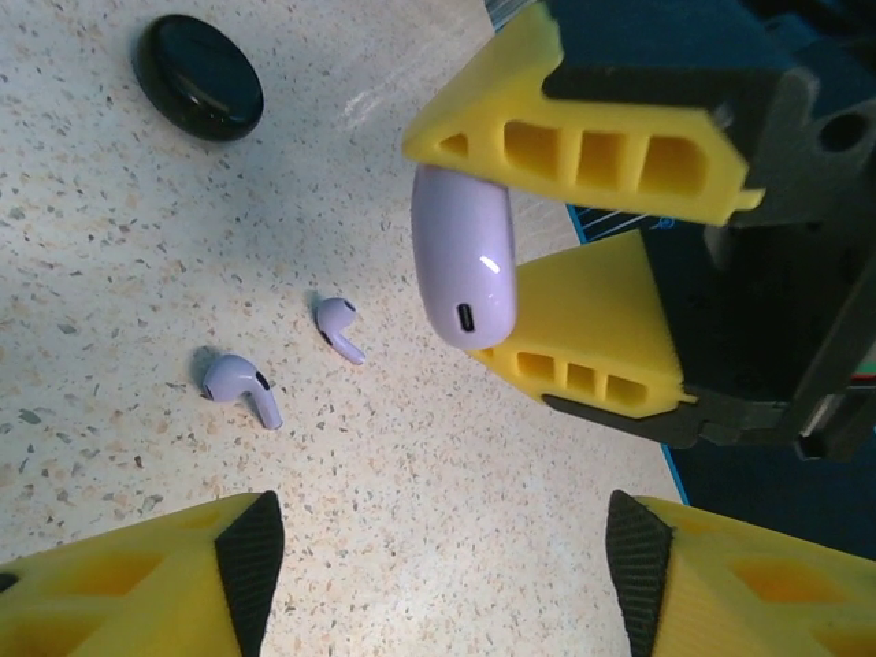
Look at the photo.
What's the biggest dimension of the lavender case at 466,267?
roughly 3.8 centimeters

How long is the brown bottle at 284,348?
No brown bottle in view, so I can't say.

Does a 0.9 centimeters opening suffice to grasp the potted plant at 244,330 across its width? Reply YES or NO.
I can't see the potted plant here.

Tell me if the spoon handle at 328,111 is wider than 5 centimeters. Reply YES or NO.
I'd need a view that shows the spoon handle, and this one doesn't.

